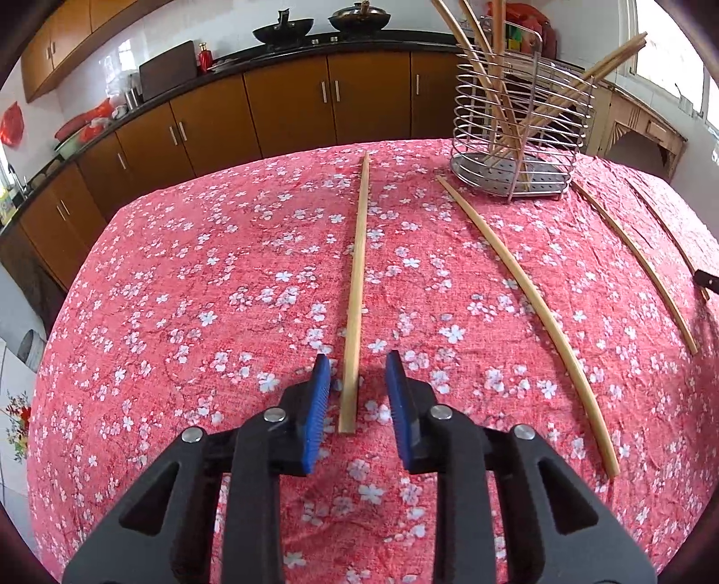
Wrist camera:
The camera sees point (188, 426) at a depth of 0.107 m.
From the lens, point (349, 389) is about 0.117 m away.
Of point (304, 329) and point (368, 199), the one with the larger depth is point (368, 199).
Point (174, 232) has a depth from the camera of 0.209 m.
Relative to the camera, point (223, 253) sits at a depth of 0.184 m.
The distance between the lens and point (367, 376) is 0.122 m.
